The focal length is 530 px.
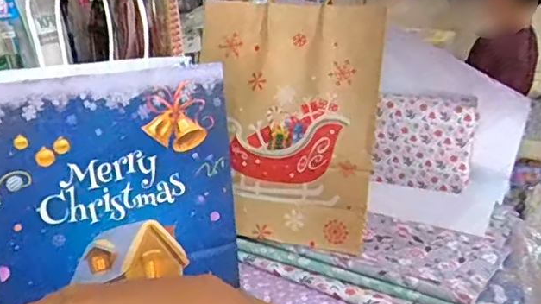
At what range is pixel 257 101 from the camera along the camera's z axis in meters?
0.73

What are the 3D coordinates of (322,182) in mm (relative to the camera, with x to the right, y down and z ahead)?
(71, 42, 726)

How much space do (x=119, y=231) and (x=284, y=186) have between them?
0.26 meters

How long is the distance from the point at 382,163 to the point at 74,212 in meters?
0.64

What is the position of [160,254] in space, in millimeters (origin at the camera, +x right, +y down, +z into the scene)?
(-120, 111, 567)

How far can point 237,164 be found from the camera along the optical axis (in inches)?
29.39

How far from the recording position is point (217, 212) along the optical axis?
595 millimetres

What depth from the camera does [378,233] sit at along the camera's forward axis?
82.3cm

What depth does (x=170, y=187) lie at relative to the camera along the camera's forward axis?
570mm

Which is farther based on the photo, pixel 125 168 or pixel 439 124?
pixel 439 124

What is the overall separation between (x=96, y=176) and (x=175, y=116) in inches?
4.01

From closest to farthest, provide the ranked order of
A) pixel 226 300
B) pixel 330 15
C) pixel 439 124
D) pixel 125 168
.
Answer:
1. pixel 226 300
2. pixel 125 168
3. pixel 330 15
4. pixel 439 124

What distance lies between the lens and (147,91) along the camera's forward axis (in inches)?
20.97

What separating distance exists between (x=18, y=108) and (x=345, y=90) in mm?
393

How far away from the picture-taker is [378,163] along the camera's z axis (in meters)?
1.02

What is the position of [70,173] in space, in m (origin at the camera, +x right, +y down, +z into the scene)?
(-0.198, 0.021, 0.514)

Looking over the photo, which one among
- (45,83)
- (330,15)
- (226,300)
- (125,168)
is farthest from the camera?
(330,15)

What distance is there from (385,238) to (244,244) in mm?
215

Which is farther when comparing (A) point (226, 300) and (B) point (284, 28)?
(B) point (284, 28)

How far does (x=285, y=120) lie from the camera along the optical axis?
720 millimetres

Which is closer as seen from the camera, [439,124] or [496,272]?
[496,272]

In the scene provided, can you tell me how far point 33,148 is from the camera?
49.1cm

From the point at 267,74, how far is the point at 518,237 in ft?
1.51
